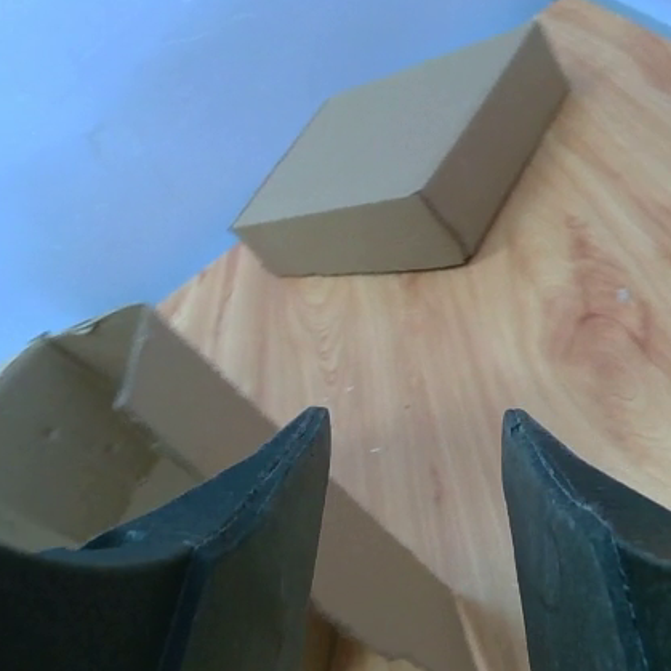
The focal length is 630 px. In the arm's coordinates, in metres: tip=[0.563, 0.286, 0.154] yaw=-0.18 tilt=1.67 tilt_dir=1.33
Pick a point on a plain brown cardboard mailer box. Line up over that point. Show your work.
Plain brown cardboard mailer box: at (401, 172)
Where the gripper would land: (596, 621)
Error right in the image ≈ -0.052 m
Error up in the image ≈ 0.289 m
Image right, in the arm's axes = (cos(yaw), sin(yaw)) = (cos(-0.18), sin(-0.18)) = (0.984, -0.179)
Image up, in the arm's axes = (-sin(yaw), cos(yaw)) = (0.179, 0.984)
Move = error right · image right + error up · image up = -0.052 · (0.984, -0.179) + 0.289 · (0.179, 0.984) = (0.001, 0.294) m
New position = tip + move = (0.563, 0.286) + (0.001, 0.294) = (0.564, 0.580) m
Distance to move = √(0.001² + 0.294²) = 0.294 m
Lined up to begin with (within 0.02 m)? 0.294 ≥ 0.02, so no
